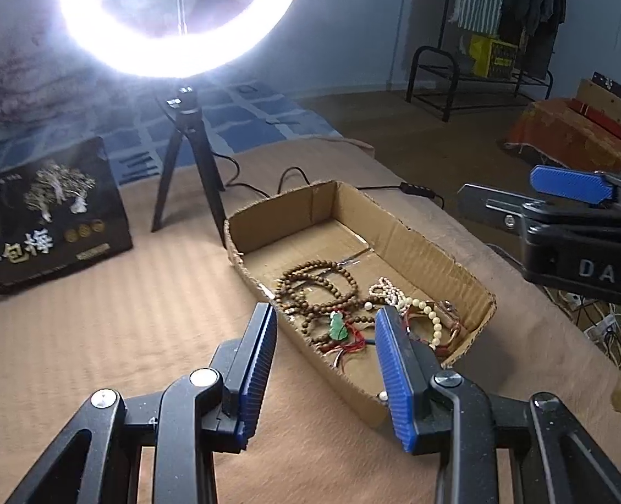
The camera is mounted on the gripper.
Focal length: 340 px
(1) Which one is closer up, pixel x=235, y=486 or pixel x=324, y=113? Tell me briefly.
Solution: Pixel x=235, y=486 is closer.
(2) What's the depth of pixel x=55, y=203 in this frame? A rough figure will do. Tell me briefly.
Solution: The camera is 0.32 m from pixel x=55, y=203.
(3) Any idea how far pixel x=235, y=486 is from pixel x=55, y=203? A rough figure will do. Tell me briefly.
Solution: 0.36 m
(4) So how far away from us is pixel x=343, y=394 in this picture? A rough figure will do. Tell me briefly.
Solution: Its depth is about 0.27 m.
(5) Could you estimate how far pixel x=74, y=303 is from the camera? A rough figure will do. Tell me briefly.
Solution: It's 0.34 m away.
(6) Which object lies further away from the lens, pixel x=45, y=274 or pixel x=401, y=474? Tell me briefly.
Solution: Pixel x=45, y=274 lies farther out.
(7) How far does pixel x=74, y=303 sit from pixel x=401, y=474? A rough figure will do. Tell me briefly.
Solution: Just about 0.40 m.
